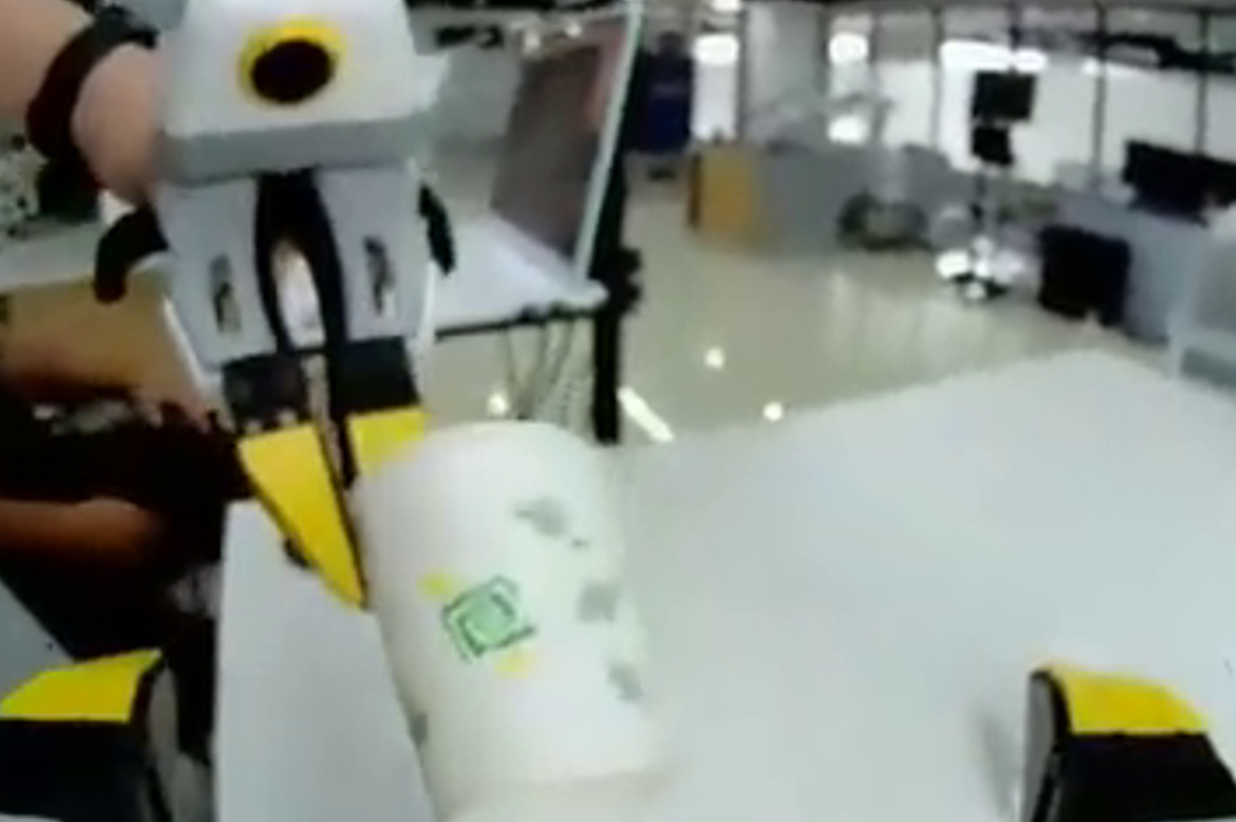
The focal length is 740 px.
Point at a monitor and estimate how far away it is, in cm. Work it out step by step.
Location: (568, 110)
Opposite edges: (537, 242), (592, 14)
Span in the image = sqrt((592 - 537)**2 + (242 - 14)**2) = 235 px
Real span ~ 22.1 cm
Depth = focal length * real span / span in the image = 740 * 22.1 / 235 = 69.6 cm
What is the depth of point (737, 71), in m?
5.286
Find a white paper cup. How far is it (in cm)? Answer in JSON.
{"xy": [491, 526], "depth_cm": 14.9}
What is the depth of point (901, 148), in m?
5.010
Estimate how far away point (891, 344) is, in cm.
352.4
